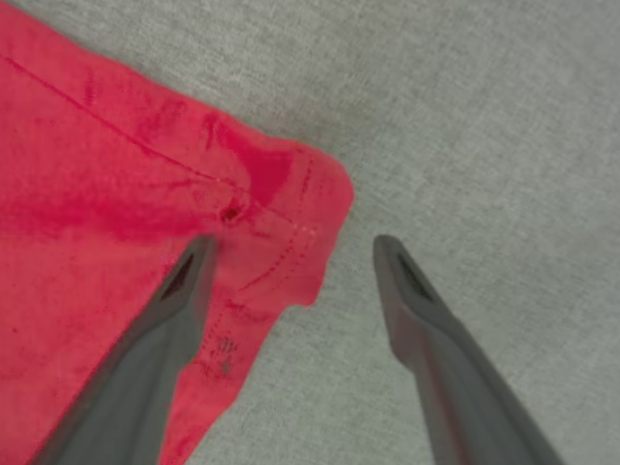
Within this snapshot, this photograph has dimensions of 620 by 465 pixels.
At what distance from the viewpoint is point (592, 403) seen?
0.559 feet

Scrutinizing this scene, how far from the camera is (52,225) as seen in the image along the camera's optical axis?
0.118m

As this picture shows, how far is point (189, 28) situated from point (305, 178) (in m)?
0.054

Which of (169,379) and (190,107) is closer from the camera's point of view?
(169,379)

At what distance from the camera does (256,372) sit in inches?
5.60

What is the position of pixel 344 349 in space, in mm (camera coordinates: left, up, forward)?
(-12, -42, 144)

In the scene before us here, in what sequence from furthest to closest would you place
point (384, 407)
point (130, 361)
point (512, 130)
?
point (384, 407) > point (512, 130) > point (130, 361)

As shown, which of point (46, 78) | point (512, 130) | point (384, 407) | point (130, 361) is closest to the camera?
point (130, 361)

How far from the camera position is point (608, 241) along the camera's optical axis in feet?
0.488

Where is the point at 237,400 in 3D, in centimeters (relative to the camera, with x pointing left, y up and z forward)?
(2.7, -6.2, 14.5)

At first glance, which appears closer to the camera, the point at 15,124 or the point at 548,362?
the point at 15,124

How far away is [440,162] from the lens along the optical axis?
0.131 metres

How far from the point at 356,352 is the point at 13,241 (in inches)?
4.76

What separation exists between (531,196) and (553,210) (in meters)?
0.011

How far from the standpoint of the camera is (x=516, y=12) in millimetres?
123

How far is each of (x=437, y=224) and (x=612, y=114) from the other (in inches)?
2.78

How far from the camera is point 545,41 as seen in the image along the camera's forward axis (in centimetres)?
12.6

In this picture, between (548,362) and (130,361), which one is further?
(548,362)

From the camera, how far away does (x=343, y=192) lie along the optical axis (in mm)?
123

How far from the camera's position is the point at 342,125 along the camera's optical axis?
12.2 centimetres

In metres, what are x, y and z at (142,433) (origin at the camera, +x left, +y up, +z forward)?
(0.027, -0.032, 0.061)

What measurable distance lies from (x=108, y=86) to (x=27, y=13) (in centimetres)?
2.9
